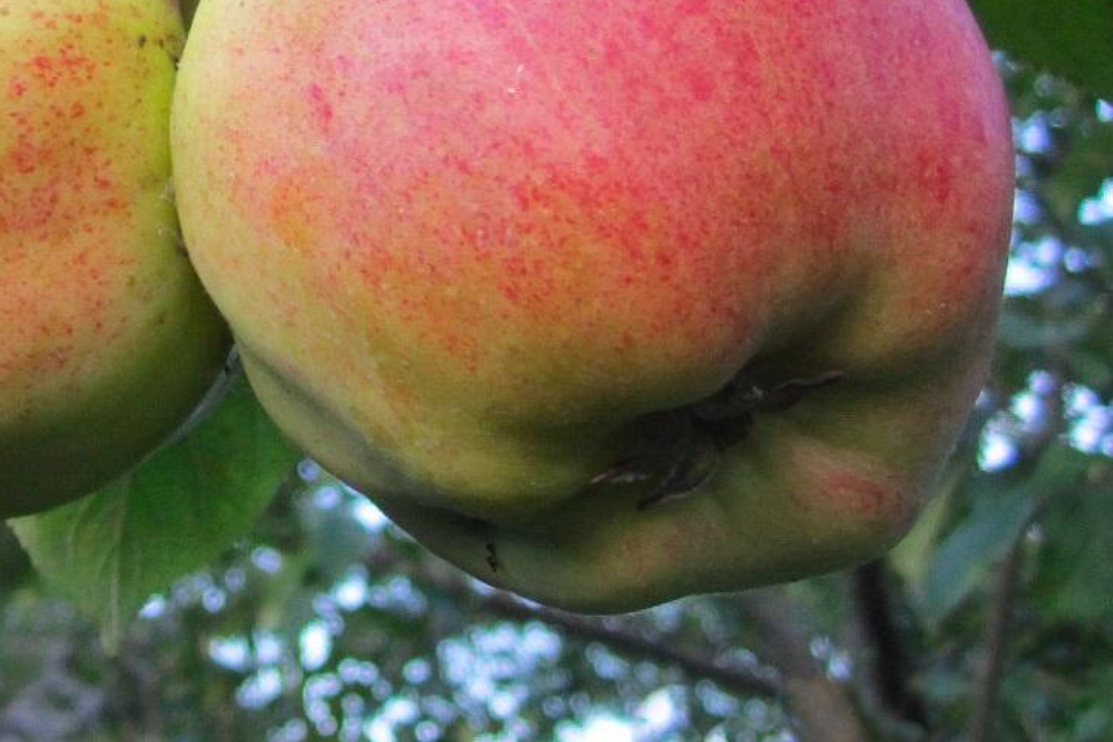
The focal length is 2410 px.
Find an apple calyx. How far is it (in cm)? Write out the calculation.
Location: (703, 437)
Opposite edges: (592, 488), (842, 372)
Apparent size = √((842 - 592)² + (488 - 372)²) = 276 px
Actual size ≈ 2.5 cm
Distance from the camera = focal length × actual size / apparent size = 2410 × 2.5 / 276 = 21.8 cm
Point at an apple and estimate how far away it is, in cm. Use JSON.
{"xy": [597, 178], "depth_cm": 19.5}
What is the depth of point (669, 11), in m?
0.200
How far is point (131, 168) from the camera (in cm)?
22.9
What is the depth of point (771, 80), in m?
0.199
